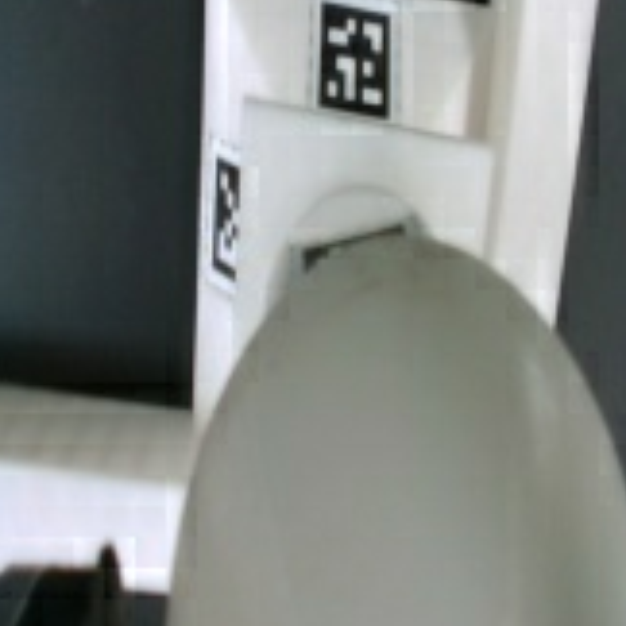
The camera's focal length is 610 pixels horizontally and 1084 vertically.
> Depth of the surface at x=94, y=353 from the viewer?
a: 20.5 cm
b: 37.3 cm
a
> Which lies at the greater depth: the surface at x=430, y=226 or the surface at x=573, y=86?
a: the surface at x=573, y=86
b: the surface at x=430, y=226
a
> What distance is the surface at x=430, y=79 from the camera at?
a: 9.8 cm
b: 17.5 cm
b
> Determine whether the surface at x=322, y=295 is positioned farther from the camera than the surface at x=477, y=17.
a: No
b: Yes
a
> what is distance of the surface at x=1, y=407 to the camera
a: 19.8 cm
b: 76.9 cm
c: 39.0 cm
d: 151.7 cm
a
